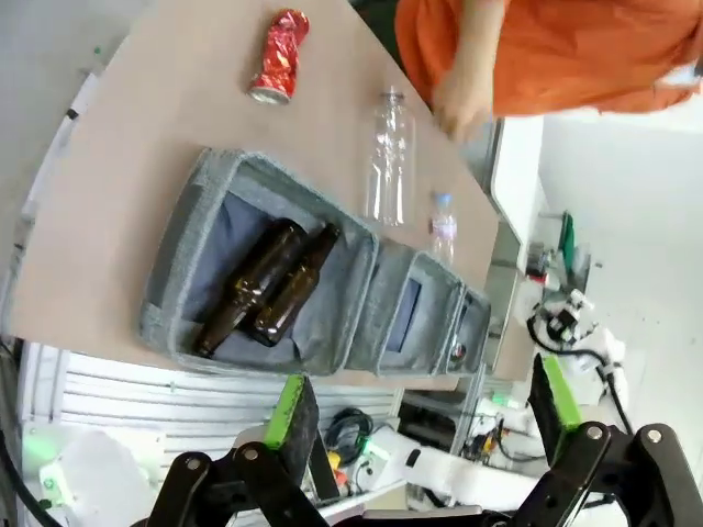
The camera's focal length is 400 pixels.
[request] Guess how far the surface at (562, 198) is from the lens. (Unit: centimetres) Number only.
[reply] 300.4
